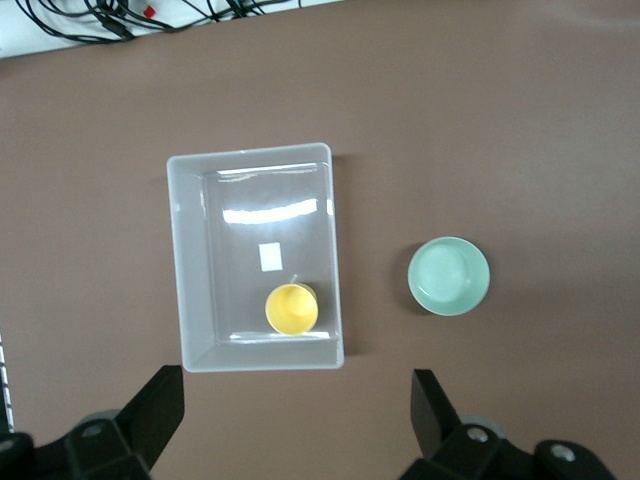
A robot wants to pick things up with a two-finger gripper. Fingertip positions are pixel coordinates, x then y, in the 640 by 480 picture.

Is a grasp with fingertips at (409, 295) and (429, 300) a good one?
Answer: No

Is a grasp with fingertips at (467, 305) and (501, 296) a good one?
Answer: No

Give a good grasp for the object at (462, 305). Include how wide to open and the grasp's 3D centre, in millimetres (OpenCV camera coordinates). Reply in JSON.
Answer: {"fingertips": [[456, 256], [467, 236]], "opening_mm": 36, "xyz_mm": [219, 3, 611]}

